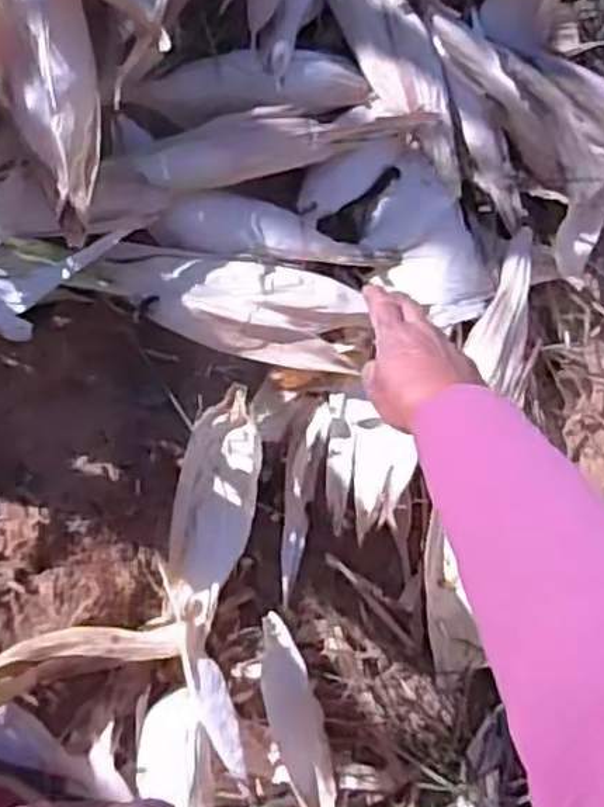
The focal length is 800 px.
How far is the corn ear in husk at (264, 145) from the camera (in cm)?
66.2
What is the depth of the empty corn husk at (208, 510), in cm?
66.7
